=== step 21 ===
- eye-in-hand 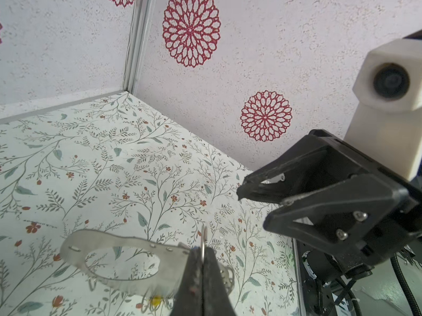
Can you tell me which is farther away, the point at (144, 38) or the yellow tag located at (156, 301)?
the point at (144, 38)
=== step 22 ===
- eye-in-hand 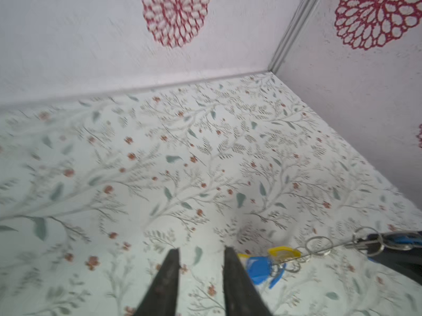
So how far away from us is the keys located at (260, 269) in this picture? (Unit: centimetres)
24.0 cm
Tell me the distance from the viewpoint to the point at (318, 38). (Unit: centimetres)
62.4 cm
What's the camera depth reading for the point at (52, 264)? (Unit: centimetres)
22.7 cm
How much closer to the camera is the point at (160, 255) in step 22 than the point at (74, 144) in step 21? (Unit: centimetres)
12.5 cm
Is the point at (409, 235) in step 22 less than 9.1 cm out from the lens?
no
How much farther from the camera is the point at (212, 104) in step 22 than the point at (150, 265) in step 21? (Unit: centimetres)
21.2 cm
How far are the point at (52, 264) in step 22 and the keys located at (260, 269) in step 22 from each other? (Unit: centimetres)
27.9 cm
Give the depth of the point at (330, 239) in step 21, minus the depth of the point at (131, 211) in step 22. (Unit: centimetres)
-14.7 cm
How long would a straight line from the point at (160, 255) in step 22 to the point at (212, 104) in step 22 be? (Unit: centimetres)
37.8 cm
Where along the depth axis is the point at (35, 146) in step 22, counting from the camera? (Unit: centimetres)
30.4 cm
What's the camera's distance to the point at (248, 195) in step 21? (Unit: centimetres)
15.4 cm
